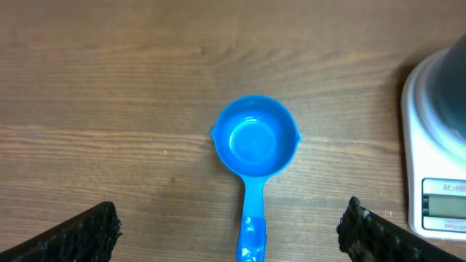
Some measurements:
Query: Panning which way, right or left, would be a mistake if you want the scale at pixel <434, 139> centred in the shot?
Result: Left.
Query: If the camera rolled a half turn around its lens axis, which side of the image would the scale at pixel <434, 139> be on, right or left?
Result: Left.
